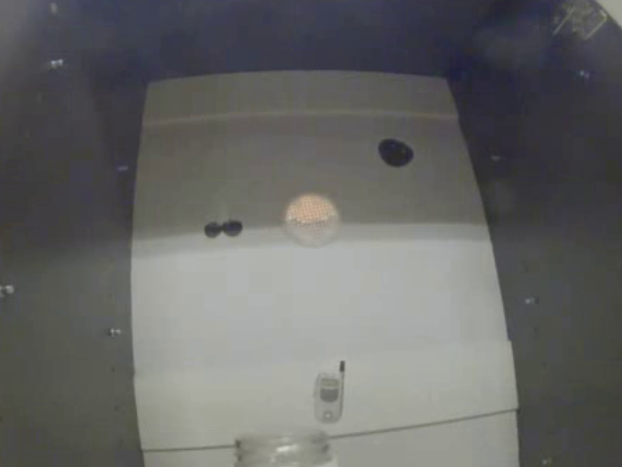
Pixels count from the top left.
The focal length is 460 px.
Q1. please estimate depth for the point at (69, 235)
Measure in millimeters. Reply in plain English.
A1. The range from the camera to the point at (69, 235) is 277 mm.

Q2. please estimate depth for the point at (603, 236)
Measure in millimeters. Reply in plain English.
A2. The range from the camera to the point at (603, 236) is 303 mm.

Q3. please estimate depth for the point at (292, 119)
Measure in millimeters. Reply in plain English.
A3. The range from the camera to the point at (292, 119) is 517 mm.

